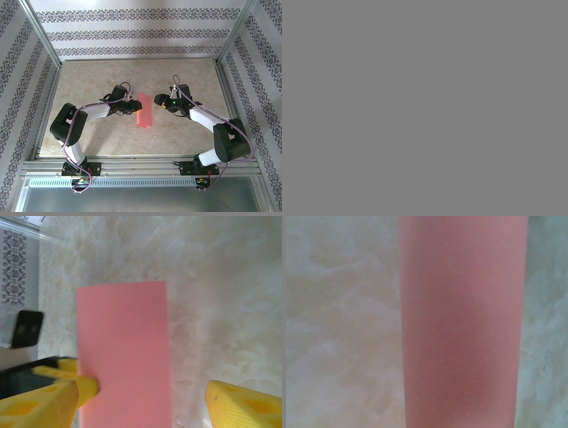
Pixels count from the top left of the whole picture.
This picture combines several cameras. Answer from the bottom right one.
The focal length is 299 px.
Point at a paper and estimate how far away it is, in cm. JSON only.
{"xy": [462, 367], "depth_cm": 5.6}
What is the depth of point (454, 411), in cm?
5.8
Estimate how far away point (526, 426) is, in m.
0.287
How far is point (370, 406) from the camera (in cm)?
14.7
